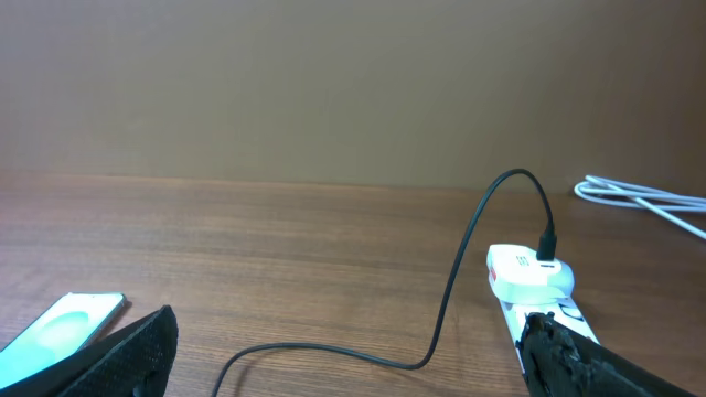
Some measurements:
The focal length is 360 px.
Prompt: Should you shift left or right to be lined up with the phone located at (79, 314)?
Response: left

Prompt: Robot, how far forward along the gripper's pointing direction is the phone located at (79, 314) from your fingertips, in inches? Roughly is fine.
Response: 8

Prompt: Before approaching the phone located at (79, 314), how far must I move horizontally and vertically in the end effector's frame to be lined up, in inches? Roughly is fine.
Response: 10 to the left, 7 down

